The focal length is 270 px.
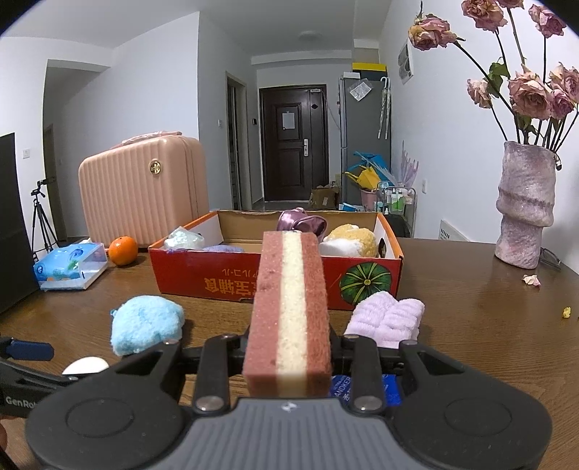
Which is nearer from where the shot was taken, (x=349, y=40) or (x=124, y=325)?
(x=124, y=325)

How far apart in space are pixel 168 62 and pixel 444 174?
2.89 metres

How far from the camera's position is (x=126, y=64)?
214.4cm

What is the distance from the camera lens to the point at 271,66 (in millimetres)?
3824

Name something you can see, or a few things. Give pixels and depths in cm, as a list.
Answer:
- red cardboard box (203, 278): 33.3 cm
- lilac towel (387, 318): 21.4 cm
- pink-and-cream layered sponge (289, 308): 10.3 cm
- yellow sponge (350, 235): 39.6 cm

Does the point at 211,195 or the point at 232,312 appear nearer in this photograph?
the point at 232,312

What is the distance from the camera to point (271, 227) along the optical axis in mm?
529

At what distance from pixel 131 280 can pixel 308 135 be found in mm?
4545

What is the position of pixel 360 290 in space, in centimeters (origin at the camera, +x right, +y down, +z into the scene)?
(7.9, 3.3, 29.7)

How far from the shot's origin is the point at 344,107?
2542 millimetres

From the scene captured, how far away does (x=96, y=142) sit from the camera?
101.63 inches

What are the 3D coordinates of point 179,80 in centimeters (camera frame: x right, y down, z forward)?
(-117.6, -191.3, 221.7)

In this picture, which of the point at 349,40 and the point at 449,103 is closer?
the point at 449,103

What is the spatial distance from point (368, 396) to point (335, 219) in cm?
45.4

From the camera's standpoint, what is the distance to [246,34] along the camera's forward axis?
2.71 m

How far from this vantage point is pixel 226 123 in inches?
122.92

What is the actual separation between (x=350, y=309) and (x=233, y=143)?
3759 millimetres

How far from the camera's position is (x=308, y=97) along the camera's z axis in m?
4.04
